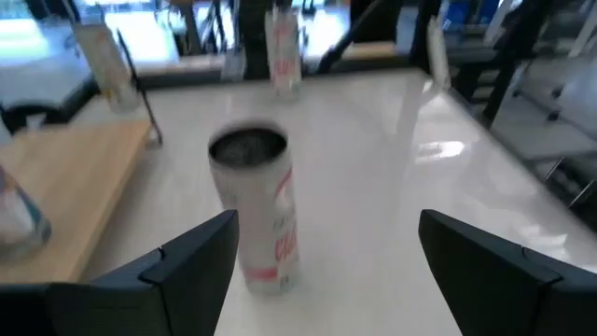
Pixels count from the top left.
The estimated depth of pixel [351, 35] from the camera is 647 millimeters.
Pixel [351, 35] and pixel [84, 36] are 498 millimeters apart.
Seen from the camera, of pixel [538, 78] and pixel [248, 21] the further one is pixel [538, 78].
The camera is separated from pixel [84, 36] by 501 millimeters.
In this image, the depth of pixel [257, 207] is roughly 206 millimeters.
